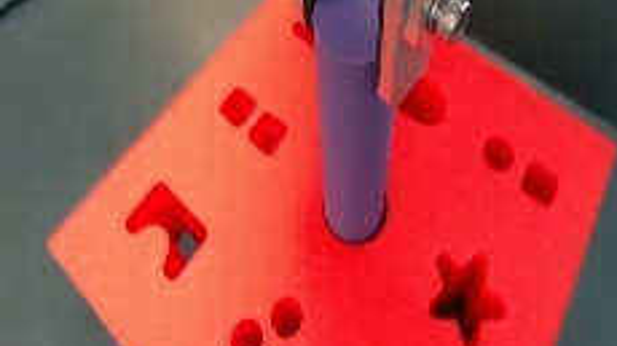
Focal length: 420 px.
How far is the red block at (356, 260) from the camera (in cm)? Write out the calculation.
True size ~ 24.4 cm
Endpoints: (107, 174), (558, 331)
Apparent size = sqrt((558 - 107)**2 + (331 - 174)**2) = 478 px
Depth = focal length * true size / apparent size = 420 * 24.4 / 478 = 21.4 cm
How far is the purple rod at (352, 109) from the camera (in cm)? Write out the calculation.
True size ~ 2.7 cm
Endpoints: (321, 111), (391, 107)
Apparent size = sqrt((391 - 321)**2 + (111 - 107)**2) = 70 px
Depth = focal length * true size / apparent size = 420 * 2.7 / 70 = 16.2 cm
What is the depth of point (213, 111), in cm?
25.4
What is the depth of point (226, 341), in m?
0.20
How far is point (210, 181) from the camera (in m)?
0.23
